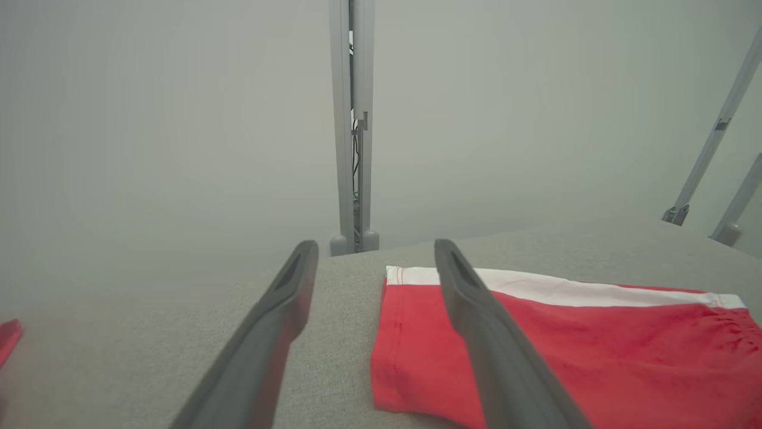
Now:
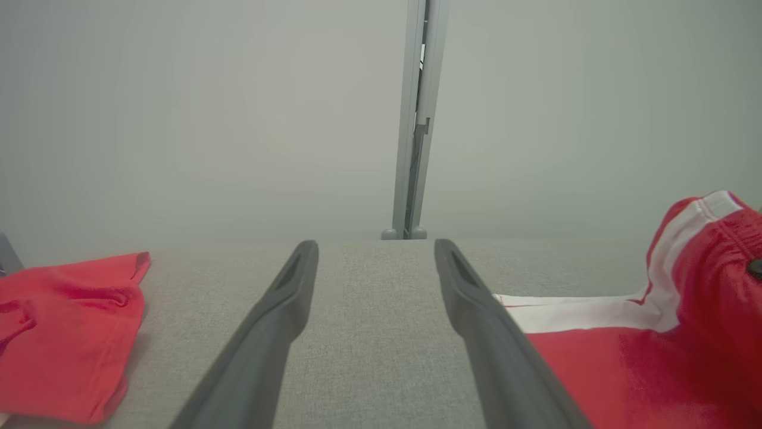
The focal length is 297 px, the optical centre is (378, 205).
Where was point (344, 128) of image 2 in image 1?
[271, 131]
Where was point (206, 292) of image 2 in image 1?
[90, 371]
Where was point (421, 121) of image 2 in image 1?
[359, 117]
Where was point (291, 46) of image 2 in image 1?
[193, 39]
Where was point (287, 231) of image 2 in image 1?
[220, 253]
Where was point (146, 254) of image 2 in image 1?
[14, 323]
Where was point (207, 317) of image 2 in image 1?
[87, 411]
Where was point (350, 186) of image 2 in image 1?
[287, 194]
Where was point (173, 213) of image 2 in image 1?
[75, 249]
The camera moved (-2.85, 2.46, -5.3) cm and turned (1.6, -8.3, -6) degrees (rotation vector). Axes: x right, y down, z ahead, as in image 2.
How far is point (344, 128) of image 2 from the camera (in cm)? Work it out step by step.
In image 1: (271, 131)
Lens distortion: small
Corrected for the turn = (271, 131) rotated by (-1.6, 8.3, 6) degrees = (325, 134)
Shift in x = 325 - 344 = -19 px
Pixels from centre = 325 - 378 = -53 px
Depth = (focal length * move right - pixels from centre * move ahead) / shift = (297 * (-2.85) - (-53) * (-5.3)) / (-19) = (-846.45 - 280.9) / (-19) = -1127.35 / (-19) = 59.3 cm
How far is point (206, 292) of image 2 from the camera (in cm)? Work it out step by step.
In image 1: (90, 371)
Lens distortion: too large to triangulate
Estimated depth ≈ 29.6 cm
